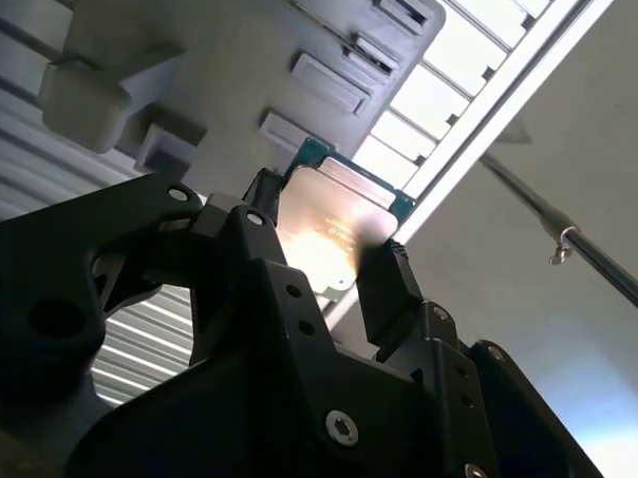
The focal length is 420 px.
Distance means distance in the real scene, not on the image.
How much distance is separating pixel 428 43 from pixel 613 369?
1979mm

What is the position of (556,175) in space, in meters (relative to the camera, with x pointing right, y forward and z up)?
(0.715, 1.257, 0.191)

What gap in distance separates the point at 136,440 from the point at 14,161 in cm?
36.7

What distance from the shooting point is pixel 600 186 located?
1283 mm

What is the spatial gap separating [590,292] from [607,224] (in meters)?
0.291

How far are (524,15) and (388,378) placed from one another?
0.306 meters

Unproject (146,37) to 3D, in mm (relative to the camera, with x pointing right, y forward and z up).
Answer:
(-119, 285, 140)

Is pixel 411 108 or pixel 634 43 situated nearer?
pixel 411 108

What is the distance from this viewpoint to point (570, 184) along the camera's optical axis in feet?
4.181

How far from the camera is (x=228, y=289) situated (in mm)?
94

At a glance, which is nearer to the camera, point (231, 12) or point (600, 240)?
point (231, 12)

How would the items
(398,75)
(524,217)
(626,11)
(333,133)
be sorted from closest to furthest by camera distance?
(398,75) < (333,133) < (626,11) < (524,217)

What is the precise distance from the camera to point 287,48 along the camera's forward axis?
0.291 m

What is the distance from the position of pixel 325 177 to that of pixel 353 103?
0.629 ft

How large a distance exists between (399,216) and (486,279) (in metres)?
1.435

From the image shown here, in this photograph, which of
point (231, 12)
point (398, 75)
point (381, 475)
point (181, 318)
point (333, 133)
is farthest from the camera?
point (181, 318)

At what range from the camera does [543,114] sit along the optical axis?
115.9cm

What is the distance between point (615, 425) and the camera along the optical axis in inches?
76.70

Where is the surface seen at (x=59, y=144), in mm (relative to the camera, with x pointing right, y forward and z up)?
(-206, 327, 76)

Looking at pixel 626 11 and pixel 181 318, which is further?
pixel 626 11

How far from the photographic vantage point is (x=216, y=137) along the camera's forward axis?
1.057 feet

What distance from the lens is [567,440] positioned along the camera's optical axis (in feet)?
0.290

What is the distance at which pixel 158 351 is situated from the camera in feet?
1.463
